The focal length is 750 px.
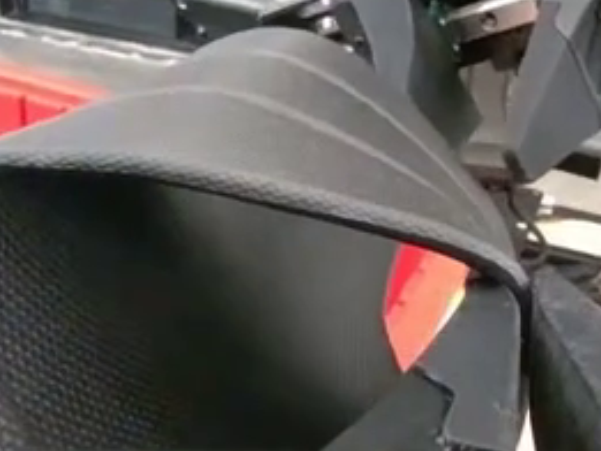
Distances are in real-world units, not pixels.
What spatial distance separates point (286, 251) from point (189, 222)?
0.020m

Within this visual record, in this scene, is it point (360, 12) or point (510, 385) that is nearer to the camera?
point (510, 385)

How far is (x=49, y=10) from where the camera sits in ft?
13.194

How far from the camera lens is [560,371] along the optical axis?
76 millimetres

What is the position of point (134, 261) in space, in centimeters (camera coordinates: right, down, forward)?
(-2.9, 0.6, 14.2)

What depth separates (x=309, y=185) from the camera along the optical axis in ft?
0.317

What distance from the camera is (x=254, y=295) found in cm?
15.6

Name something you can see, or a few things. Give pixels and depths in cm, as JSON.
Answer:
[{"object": "sole", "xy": [489, 251], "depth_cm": 9.8}]

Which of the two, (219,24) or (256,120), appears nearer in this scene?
(256,120)

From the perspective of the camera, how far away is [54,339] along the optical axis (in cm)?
12.9

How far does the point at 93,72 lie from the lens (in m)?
3.484

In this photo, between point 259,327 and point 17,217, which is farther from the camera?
point 259,327

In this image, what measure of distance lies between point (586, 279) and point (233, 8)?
677 mm

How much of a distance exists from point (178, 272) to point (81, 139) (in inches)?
1.92

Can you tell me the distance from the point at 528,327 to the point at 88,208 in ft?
0.262

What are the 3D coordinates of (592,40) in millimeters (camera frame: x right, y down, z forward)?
(78, -50, 186)

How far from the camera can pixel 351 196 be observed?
0.321ft

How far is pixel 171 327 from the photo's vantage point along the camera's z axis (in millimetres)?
146
